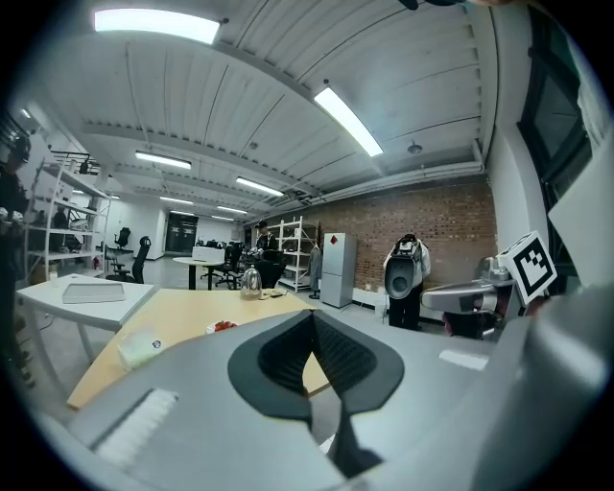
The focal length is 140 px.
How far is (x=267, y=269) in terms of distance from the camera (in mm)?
1657

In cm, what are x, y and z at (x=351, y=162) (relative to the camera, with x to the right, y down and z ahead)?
(82.2, -155.0, 256.6)

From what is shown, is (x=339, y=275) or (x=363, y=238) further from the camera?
(x=363, y=238)

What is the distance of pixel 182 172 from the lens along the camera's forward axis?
9.394 feet

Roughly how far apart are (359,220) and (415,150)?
1.92m

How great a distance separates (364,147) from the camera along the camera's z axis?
1610mm

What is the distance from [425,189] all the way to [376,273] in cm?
191.3

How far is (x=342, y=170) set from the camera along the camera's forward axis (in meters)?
2.87

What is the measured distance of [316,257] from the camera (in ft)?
10.78

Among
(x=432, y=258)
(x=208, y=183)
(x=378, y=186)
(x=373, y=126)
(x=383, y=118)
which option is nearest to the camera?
(x=383, y=118)

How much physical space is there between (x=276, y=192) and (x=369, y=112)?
8.497ft

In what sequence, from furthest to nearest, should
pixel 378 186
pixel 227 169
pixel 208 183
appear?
pixel 208 183
pixel 227 169
pixel 378 186

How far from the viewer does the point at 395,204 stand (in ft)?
8.56

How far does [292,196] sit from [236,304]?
372.3 cm

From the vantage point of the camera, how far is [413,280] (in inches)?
51.52

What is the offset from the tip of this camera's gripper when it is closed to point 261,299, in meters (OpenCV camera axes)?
(-0.344, 0.354, 0.833)

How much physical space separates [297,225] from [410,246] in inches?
121.87

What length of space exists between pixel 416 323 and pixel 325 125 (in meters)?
2.83

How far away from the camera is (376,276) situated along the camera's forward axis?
2771 millimetres

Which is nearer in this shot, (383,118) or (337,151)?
(383,118)

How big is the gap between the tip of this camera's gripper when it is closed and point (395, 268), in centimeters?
162.4

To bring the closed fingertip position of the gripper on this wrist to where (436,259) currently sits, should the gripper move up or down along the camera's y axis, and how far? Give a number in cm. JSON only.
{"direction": "down", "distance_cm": 25.0}

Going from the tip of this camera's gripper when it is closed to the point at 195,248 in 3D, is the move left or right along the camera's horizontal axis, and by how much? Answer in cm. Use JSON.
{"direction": "left", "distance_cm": 211.9}

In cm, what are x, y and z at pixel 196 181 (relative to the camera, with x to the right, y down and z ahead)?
(-324.1, -171.7, 334.3)

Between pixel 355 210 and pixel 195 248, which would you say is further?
pixel 355 210

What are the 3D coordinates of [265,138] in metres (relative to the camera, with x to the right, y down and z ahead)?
(-0.729, -1.702, 2.035)

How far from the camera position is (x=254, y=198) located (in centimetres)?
454.3
